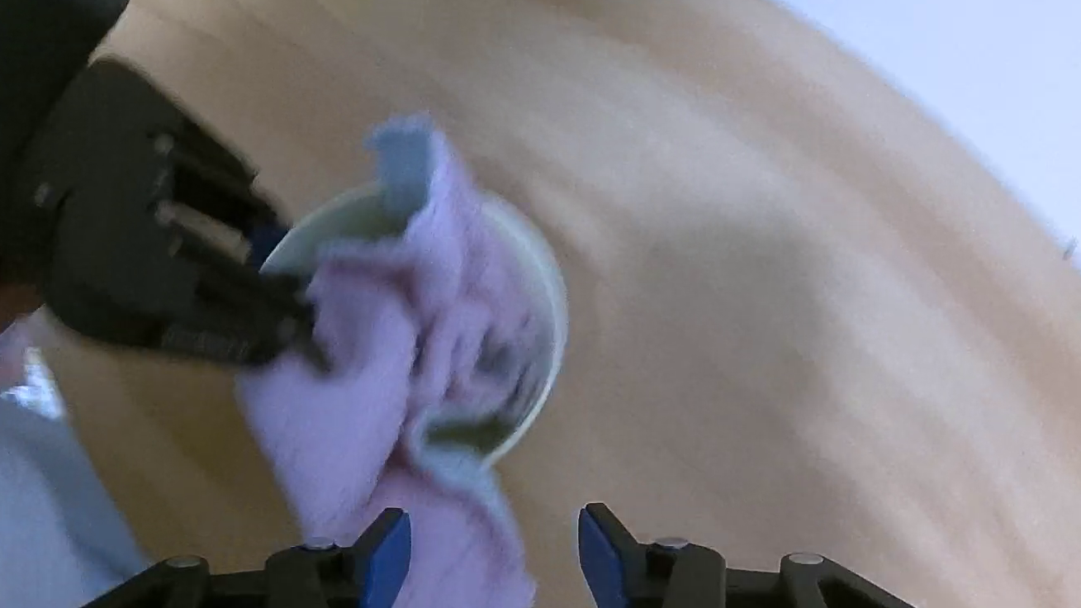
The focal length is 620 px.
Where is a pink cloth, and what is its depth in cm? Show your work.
Position in the image: (423, 318)
Edges: (240, 378), (532, 381)
Apparent size = sqrt((532 - 240)^2 + (381 - 378)^2) = 292 px
True size: about 10.2 cm
Depth = focal length * true size / apparent size = 620 * 10.2 / 292 = 21.7 cm
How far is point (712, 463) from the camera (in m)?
0.25
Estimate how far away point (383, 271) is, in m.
0.20
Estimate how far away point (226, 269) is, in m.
0.17
